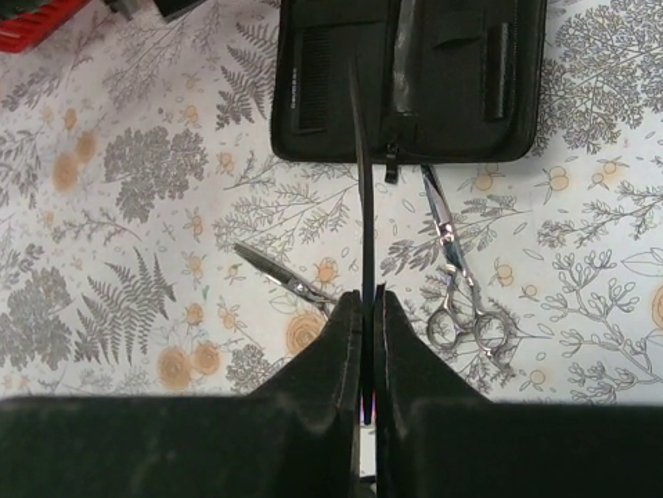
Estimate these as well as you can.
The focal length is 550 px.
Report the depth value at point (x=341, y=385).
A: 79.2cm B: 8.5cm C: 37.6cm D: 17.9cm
B
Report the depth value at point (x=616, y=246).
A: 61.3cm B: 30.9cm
B
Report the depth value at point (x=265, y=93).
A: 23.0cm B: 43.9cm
B
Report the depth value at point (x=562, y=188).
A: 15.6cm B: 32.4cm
B
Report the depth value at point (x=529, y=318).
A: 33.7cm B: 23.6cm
A
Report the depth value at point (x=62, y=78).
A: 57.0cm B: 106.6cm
A
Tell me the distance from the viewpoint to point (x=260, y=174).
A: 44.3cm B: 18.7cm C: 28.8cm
A
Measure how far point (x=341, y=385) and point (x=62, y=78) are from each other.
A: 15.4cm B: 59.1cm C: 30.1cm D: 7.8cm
B
